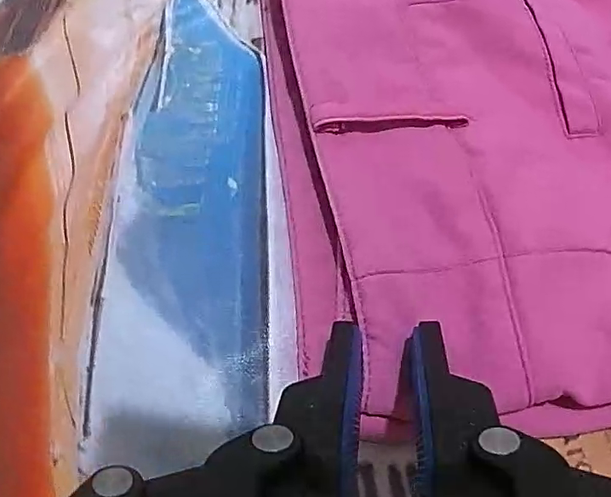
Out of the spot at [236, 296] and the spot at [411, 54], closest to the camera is the spot at [236, 296].
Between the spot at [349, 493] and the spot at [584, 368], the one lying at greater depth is the spot at [584, 368].
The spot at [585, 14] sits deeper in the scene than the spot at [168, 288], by 7.8 cm.
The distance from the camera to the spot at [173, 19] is 20.2 cm.
